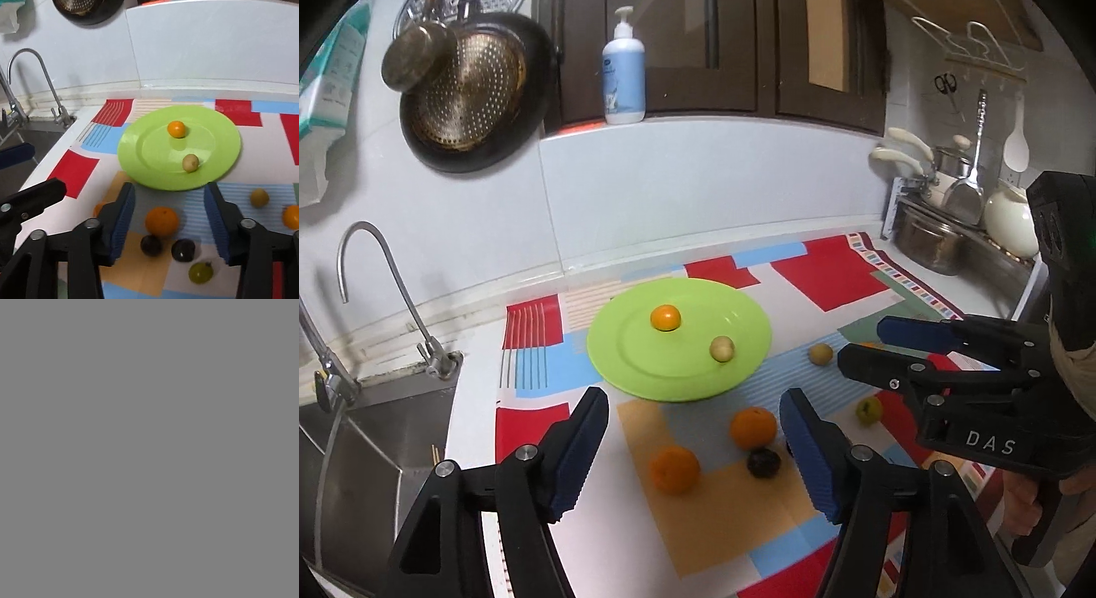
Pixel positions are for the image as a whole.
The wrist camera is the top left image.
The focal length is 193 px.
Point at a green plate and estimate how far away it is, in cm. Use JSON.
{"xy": [135, 145], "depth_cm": 35.4}
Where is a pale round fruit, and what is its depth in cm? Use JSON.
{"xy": [191, 163], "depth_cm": 28.2}
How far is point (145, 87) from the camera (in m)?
0.477
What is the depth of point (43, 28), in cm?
41.2
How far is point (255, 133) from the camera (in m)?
0.352
